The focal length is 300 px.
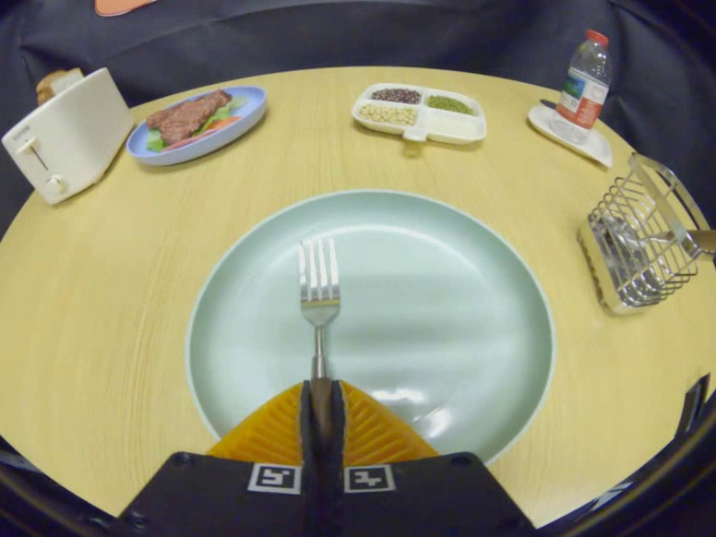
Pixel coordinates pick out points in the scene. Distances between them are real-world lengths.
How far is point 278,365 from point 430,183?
0.207 metres

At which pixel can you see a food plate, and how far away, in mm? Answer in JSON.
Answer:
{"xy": [208, 145], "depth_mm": 259}

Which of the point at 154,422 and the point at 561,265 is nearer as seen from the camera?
the point at 154,422

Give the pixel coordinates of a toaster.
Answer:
(67, 138)

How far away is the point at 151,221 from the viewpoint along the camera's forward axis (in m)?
0.218

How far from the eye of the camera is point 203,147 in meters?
0.256

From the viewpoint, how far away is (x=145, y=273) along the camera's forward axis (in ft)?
0.605

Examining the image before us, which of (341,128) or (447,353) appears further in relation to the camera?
(341,128)

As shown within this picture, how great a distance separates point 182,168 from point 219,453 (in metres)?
0.316

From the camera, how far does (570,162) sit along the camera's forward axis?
290mm

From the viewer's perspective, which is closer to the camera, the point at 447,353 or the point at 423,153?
the point at 447,353

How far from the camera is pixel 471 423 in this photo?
4.94 inches

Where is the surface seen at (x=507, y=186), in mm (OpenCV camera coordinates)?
(146, -88, 250)

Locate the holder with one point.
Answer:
(634, 247)

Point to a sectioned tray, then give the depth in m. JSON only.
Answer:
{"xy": [419, 113], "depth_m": 0.305}

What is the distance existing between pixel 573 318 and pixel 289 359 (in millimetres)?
191

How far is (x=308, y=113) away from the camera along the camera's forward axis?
1.115ft

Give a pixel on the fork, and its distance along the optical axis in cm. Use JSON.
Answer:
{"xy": [319, 291], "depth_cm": 17.4}

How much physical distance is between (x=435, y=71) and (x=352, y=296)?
0.608 meters

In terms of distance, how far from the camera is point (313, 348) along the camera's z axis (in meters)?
0.155

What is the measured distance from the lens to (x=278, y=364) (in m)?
0.148

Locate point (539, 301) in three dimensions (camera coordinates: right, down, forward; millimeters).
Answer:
(109, 23, 152)

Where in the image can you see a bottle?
(583,81)
